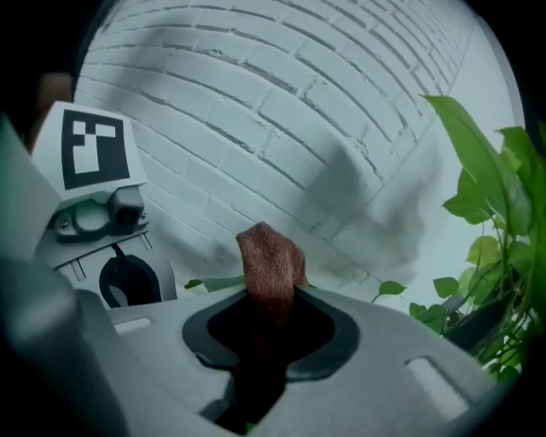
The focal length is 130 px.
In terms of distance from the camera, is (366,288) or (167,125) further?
(366,288)

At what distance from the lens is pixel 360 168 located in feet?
0.70

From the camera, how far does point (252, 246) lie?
3.94 inches

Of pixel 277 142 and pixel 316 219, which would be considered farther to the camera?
pixel 316 219

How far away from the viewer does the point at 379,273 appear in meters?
0.35

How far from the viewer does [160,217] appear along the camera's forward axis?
1.016 ft

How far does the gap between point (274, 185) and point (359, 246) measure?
0.886 feet

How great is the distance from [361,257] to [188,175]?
49.3 centimetres

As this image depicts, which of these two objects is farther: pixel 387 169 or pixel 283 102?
pixel 387 169

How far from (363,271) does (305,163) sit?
38.1 centimetres

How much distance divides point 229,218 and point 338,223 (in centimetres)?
25.5

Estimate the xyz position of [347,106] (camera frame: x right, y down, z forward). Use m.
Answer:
(0.126, -0.195, 0.164)

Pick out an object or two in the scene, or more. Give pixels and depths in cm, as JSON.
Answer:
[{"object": "cloth", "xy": [271, 260], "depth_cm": 8.9}]

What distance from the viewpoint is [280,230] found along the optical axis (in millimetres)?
303

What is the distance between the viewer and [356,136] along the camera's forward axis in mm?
188

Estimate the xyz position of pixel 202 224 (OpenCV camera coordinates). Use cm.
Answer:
(-18.8, 1.4, 31.1)

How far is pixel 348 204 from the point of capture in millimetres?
254

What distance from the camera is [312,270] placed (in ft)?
1.19
